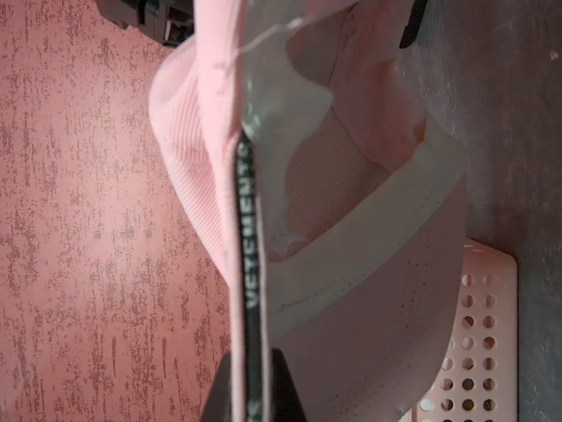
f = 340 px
The scene depth at the surface at (92, 108) is 520 mm.
In camera coordinates, the surface at (132, 233) has a depth of 549 mm.
The distance between the camera and the surface at (499, 24) comes out to 268 mm.
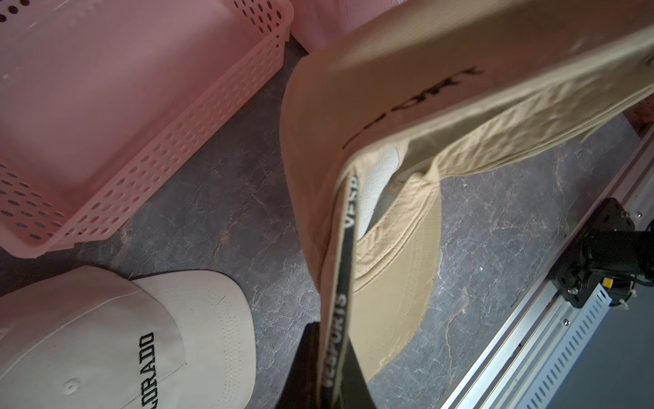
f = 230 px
The scene depth at the surface at (460, 296) is 351 mm.
In camera coordinates, the surface at (249, 54) has a depth of 245 mm.
The distance between the camera and the surface at (237, 112) comes out to 316 mm.
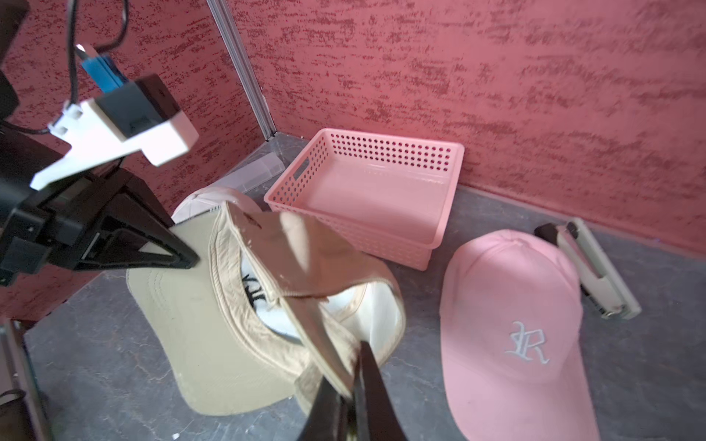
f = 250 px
The scene depth at the pink cap at (511, 328) is 283 mm.
In camera coordinates, the tan baseball cap at (214, 335) has a depth of 246 mm.
The distance between the camera and the surface at (201, 67) comes out to 646 mm.
